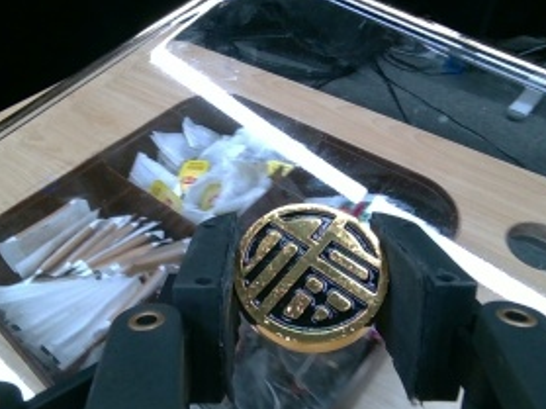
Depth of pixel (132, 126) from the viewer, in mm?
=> approx. 465 mm
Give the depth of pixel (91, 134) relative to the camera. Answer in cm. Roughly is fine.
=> approx. 46 cm
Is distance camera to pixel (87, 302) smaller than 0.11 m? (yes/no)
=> no
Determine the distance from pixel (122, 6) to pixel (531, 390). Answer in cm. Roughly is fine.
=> approx. 154 cm
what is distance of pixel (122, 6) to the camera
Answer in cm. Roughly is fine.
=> approx. 135 cm
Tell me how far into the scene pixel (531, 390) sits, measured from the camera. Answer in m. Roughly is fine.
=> approx. 0.05 m
